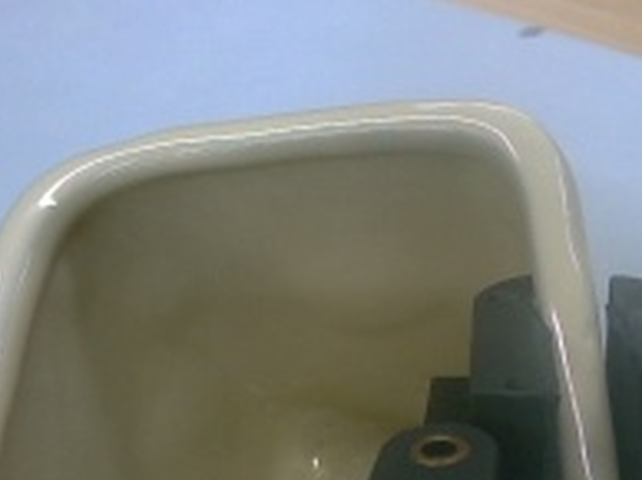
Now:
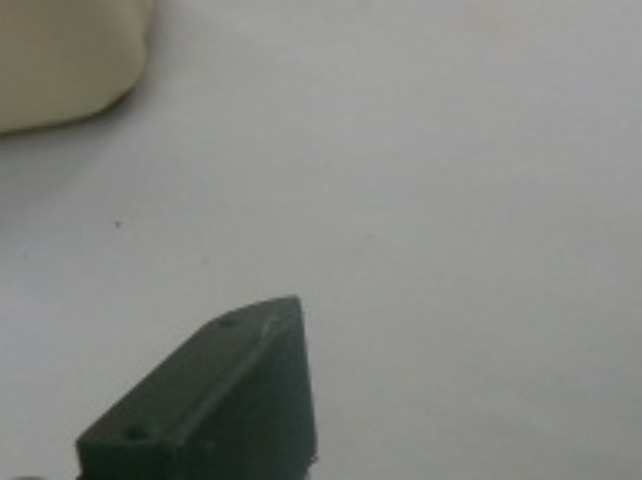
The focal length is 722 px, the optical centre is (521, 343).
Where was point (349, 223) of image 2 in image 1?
out of view
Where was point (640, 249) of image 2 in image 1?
out of view
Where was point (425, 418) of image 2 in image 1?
out of view
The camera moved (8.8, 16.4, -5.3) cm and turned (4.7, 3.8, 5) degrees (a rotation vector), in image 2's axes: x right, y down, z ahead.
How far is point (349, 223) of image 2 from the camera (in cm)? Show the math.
In image 1: out of view, so can't triangulate
Estimated depth ≈ 19.1 cm
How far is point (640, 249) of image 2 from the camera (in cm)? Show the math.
In image 1: out of view, so can't triangulate
Estimated depth ≈ 18.4 cm
